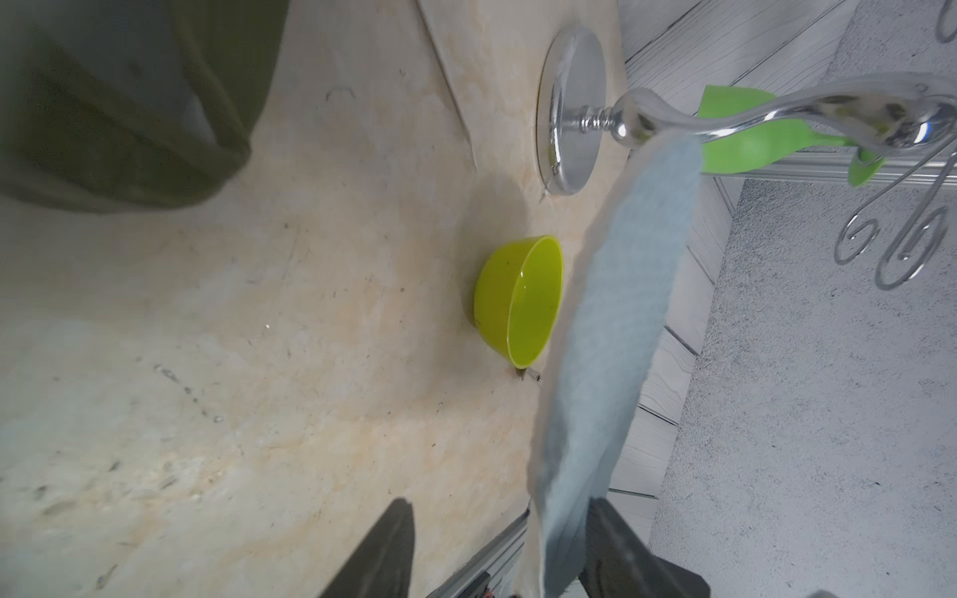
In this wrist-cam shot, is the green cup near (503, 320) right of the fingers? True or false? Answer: True.
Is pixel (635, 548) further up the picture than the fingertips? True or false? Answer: False.
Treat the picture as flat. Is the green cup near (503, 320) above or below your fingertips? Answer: Above.
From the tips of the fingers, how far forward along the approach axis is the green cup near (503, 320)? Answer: 16.3 cm.
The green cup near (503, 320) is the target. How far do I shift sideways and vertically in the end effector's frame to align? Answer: Right by 1.3 cm and down by 3.3 cm.
